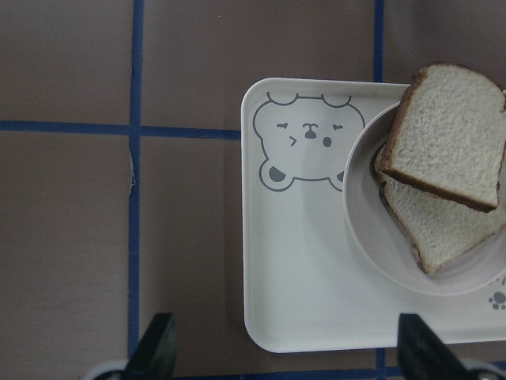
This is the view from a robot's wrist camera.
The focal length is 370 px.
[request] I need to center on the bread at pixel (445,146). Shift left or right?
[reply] Right.
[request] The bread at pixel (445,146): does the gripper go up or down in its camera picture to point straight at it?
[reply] Up.
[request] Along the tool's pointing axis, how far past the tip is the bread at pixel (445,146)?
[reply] 16.6 cm.
